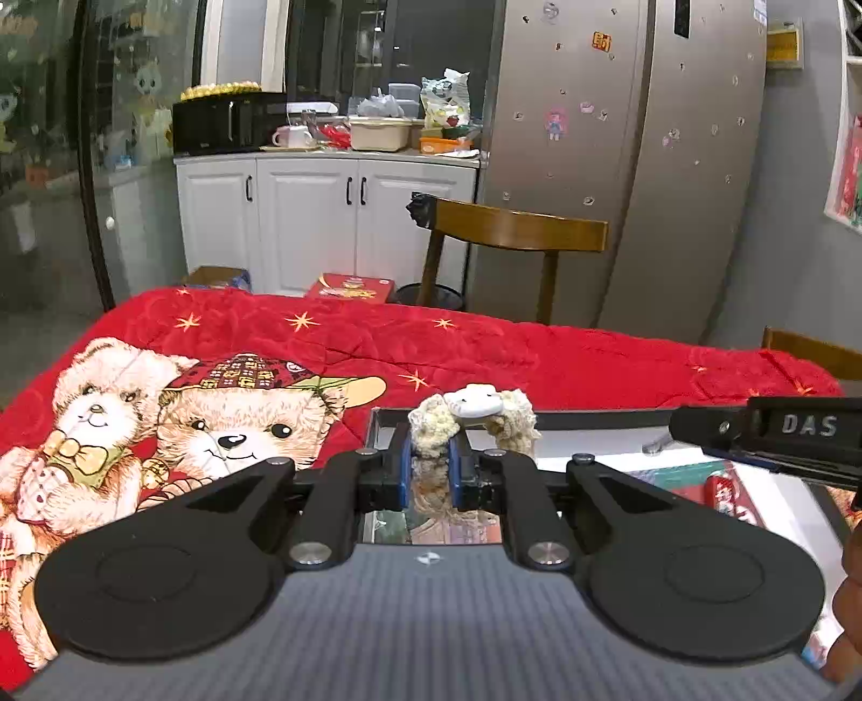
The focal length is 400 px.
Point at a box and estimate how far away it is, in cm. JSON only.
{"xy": [375, 290], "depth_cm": 156.3}
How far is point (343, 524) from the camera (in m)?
0.067
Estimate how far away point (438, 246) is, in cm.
95.5
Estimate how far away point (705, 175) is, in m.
0.979
